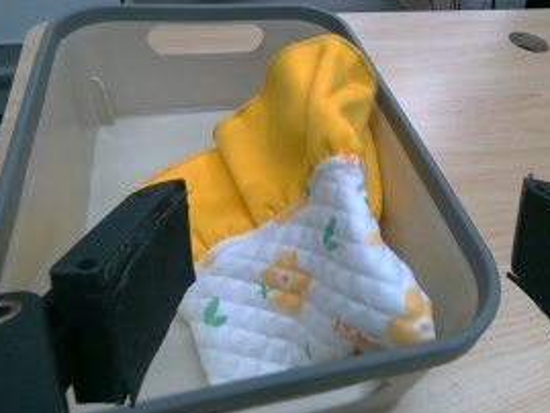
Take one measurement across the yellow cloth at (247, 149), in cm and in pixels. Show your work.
True size ≈ 12.4 cm
Endpoints: (167, 168), (366, 123)
Size in pixels = √((366 − 167)² + (168 − 123)²) = 204 px
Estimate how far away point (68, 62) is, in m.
0.283
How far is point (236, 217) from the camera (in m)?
0.243
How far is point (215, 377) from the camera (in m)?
0.208
